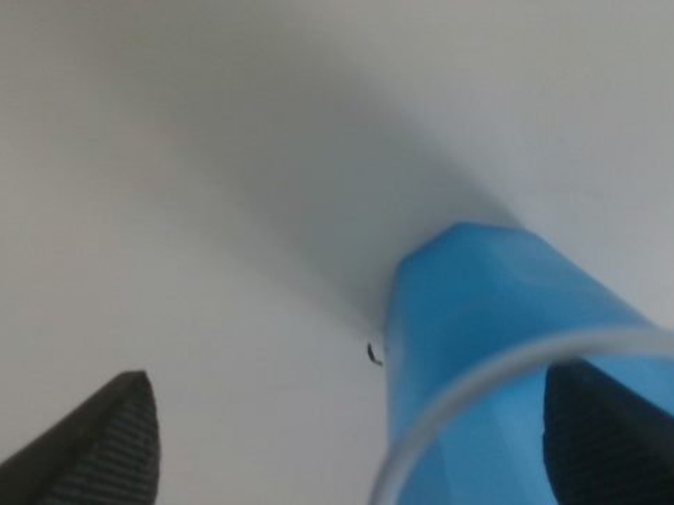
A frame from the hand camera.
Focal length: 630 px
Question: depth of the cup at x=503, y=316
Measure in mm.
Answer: 161 mm

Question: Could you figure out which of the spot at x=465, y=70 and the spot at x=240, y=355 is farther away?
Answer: The spot at x=240, y=355

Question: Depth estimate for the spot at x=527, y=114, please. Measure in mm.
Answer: 155 mm

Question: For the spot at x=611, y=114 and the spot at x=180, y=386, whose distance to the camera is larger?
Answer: The spot at x=180, y=386

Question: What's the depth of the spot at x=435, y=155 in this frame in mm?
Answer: 158 mm

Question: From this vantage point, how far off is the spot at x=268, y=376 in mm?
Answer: 179 mm

